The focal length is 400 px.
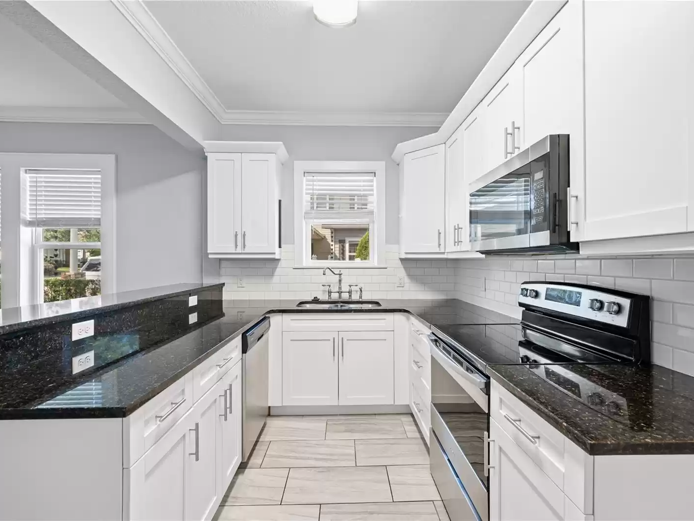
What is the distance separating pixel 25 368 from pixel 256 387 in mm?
1514

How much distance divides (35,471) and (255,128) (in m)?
3.27

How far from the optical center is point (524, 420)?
1.20 meters

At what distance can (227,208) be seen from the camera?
3.42 m

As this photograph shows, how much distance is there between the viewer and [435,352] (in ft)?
7.13

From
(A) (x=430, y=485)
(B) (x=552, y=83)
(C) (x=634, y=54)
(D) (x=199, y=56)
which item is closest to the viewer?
(C) (x=634, y=54)

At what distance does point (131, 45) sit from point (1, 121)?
242cm

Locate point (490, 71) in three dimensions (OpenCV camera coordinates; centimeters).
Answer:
(75, -98, 207)

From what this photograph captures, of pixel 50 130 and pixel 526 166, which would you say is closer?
pixel 526 166

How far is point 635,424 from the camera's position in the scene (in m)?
0.95

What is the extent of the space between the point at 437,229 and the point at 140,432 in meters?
2.50

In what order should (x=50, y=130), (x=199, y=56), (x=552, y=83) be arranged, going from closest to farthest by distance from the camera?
(x=552, y=83) → (x=199, y=56) → (x=50, y=130)

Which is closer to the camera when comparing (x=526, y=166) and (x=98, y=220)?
(x=526, y=166)

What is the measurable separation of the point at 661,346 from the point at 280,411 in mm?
2652

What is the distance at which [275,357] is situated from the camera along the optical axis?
10.4ft

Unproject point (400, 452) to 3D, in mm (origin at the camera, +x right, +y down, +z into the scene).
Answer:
(359, 1273, 2642)

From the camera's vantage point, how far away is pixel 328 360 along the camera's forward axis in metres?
3.20

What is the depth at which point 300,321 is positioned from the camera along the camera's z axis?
319cm

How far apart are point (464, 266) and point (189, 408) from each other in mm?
2729

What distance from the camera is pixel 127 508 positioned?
3.65 ft

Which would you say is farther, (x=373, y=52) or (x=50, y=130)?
(x=50, y=130)

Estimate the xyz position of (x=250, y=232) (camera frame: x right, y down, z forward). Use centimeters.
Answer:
(-83, -24, 342)

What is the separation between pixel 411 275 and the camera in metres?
3.84
